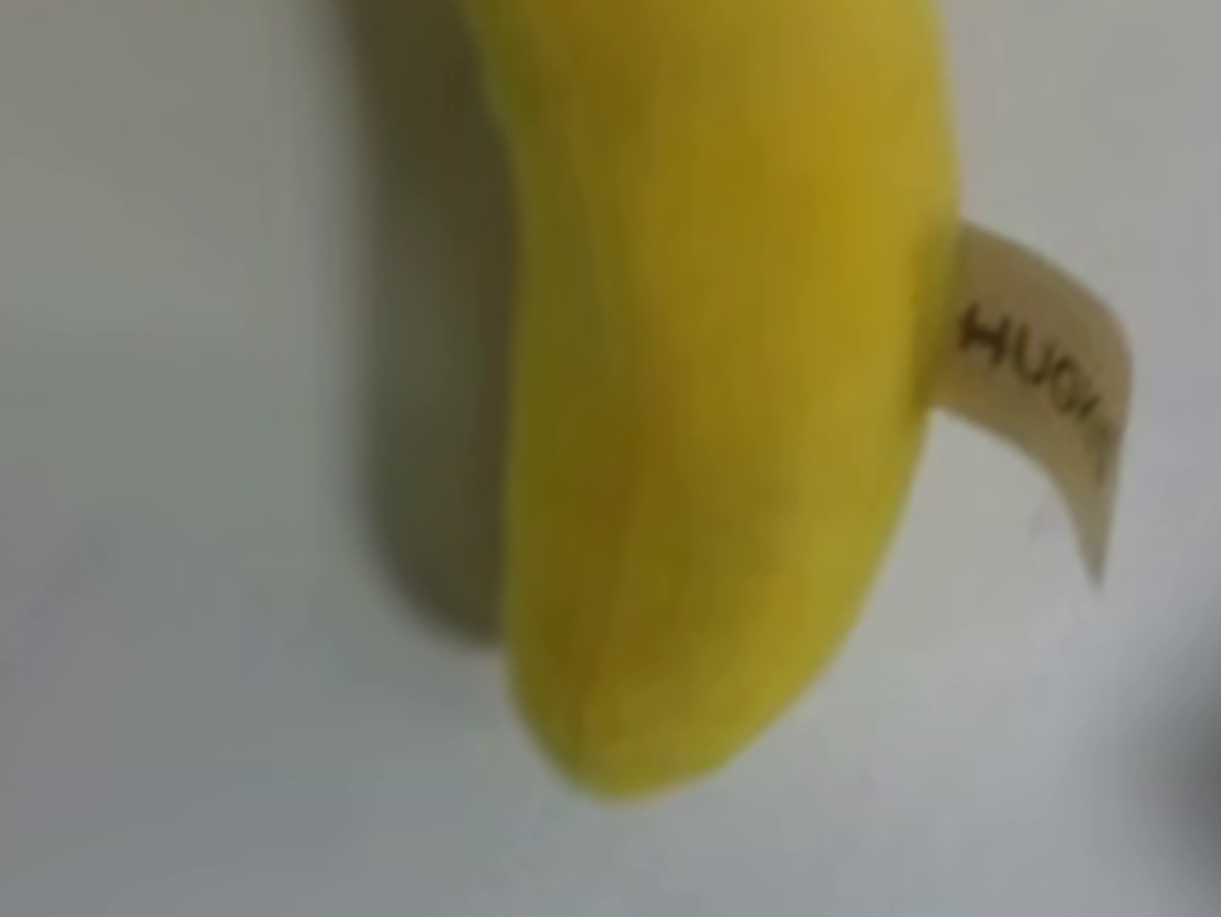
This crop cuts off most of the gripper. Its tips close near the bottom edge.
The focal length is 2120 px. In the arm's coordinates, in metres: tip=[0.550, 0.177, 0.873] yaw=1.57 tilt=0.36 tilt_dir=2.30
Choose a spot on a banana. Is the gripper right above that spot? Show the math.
Banana: at (675, 196)
Going straight down, the gripper lands at: (204, 482)
Gap right in the image: about 0.037 m
Gap up in the image: about 0.033 m
Image right, in the arm's axes = (cos(yaw), sin(yaw)) = (cos(1.57), sin(1.57)) = (0.001, 1.000)
Image up, in the arm's axes = (-sin(yaw), cos(yaw)) = (-1.000, 0.001)
Move = gap right * image right + gap up * image up = 0.037 * (0.001, 1.000) + 0.033 * (-1.000, 0.001) = (-0.033, 0.037) m
Goal = tip + move = (0.550, 0.177) + (-0.033, 0.037) = (0.517, 0.214) m
Distance to move = sqrt((-0.033)^2 + 0.037^2) = 0.050 m
Lined up (within 0.02 m)? 0.050 >= 0.02, so no
